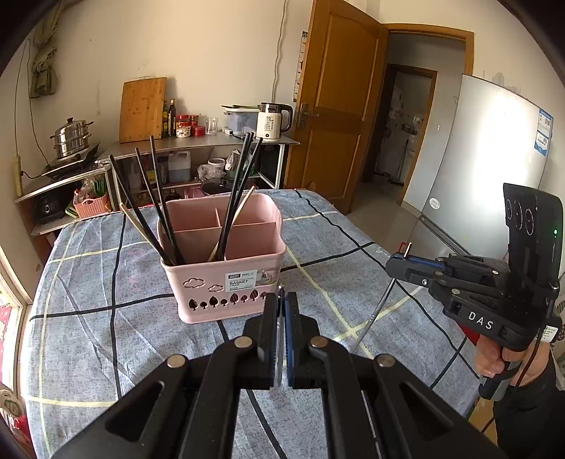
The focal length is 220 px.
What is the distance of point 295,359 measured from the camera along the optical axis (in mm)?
71

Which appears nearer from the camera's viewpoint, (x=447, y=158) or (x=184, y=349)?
(x=184, y=349)

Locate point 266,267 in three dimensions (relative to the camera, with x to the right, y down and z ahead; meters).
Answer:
(-0.015, 0.029, 0.256)

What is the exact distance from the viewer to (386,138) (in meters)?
2.92

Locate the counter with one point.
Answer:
(88, 318)

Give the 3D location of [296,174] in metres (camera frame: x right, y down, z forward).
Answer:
(0.125, -0.499, 1.534)

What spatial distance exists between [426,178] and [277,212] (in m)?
2.79

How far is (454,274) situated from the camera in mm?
147

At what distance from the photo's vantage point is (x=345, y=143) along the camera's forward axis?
1.56 metres

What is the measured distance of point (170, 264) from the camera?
21.6 cm

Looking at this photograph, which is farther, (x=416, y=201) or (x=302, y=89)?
(x=416, y=201)

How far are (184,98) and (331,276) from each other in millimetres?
1472

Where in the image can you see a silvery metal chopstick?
(374,314)

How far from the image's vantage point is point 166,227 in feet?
0.73

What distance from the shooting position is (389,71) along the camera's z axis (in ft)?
6.74

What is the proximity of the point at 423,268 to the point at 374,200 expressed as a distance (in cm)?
275.1

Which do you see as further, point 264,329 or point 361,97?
point 361,97

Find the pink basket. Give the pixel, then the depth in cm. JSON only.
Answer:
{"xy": [226, 279], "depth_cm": 24.6}

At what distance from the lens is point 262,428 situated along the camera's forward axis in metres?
0.17

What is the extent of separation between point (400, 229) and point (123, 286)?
2410 millimetres
